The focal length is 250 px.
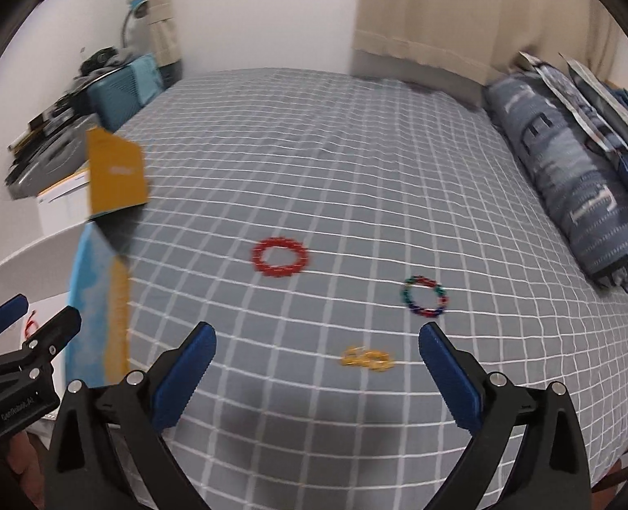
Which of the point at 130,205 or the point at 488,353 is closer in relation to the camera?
the point at 488,353

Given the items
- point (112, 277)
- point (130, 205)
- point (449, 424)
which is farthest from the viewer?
point (130, 205)

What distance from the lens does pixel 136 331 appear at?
25.9 centimetres

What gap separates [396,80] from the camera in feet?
2.650

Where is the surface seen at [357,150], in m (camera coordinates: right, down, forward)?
(0.103, -0.250, 0.560)

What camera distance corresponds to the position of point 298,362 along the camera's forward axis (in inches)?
10.06

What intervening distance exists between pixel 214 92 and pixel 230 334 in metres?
0.930

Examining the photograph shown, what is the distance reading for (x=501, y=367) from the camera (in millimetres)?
241

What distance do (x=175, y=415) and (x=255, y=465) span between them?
0.643 ft

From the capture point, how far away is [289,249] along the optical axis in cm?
35.8

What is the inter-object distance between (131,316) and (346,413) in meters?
0.298

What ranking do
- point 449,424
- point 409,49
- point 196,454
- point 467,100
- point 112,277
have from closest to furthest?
point 196,454 → point 449,424 → point 112,277 → point 409,49 → point 467,100

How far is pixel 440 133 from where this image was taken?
2.149 feet

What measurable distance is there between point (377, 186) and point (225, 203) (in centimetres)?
28.7

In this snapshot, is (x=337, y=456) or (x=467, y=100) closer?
(x=337, y=456)

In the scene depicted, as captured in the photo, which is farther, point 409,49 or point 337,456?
point 409,49

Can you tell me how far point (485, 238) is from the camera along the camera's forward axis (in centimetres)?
39.5

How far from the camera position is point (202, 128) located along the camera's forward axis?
630 mm

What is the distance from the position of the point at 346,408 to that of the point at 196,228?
33.8cm

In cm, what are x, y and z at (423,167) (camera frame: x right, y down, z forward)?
(26.0, -21.0, 53.8)

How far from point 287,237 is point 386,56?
925 mm

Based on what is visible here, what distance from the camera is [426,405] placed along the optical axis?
0.223 m

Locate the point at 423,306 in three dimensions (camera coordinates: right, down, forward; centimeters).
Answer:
(14.2, 6.8, 30.2)
